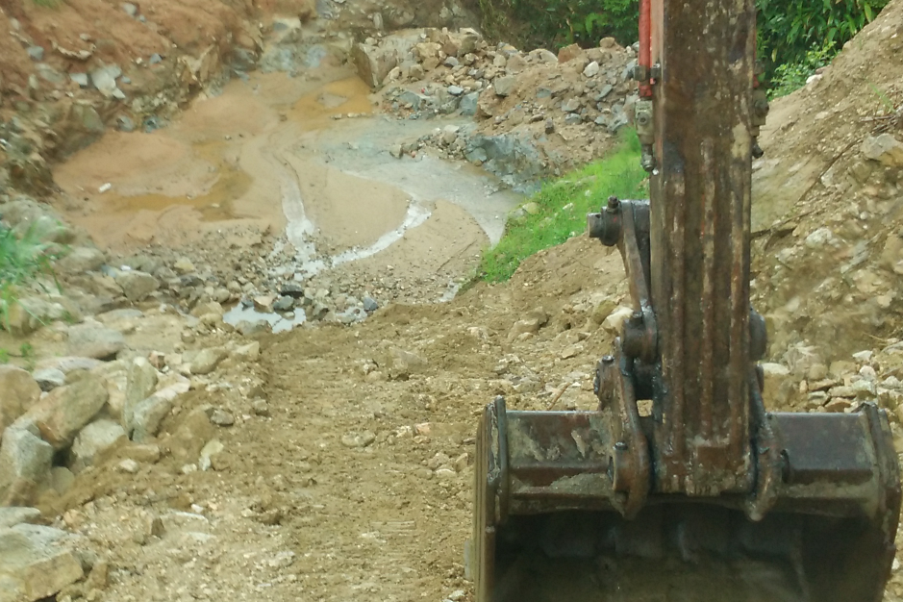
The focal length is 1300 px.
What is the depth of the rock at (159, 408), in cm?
510.9
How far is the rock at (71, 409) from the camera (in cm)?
493.4
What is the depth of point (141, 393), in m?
5.273
